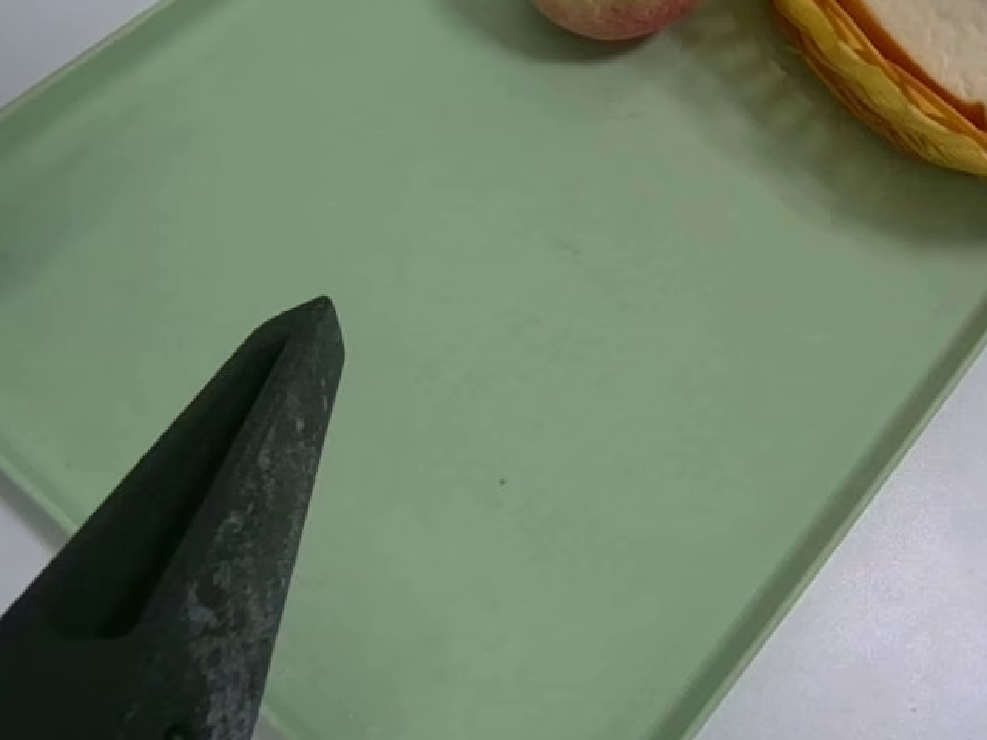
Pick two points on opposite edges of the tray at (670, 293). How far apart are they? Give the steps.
Actual span ≈ 27.2 cm
Opposite edges: (117, 35), (805, 582)
Span in pixels = √((805 - 117)² + (582 - 35)²) = 879 px
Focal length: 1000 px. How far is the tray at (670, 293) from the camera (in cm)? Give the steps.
Depth = focal length × actual span / span in pixels = 1000 × 27.2 / 879 = 30.9 cm
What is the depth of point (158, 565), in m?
0.082
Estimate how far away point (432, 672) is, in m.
0.272
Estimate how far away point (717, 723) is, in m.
0.284
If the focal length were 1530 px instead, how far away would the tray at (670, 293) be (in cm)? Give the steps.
Depth = focal length × actual span / span in pixels = 1530 × 27.2 / 879 = 47.3 cm
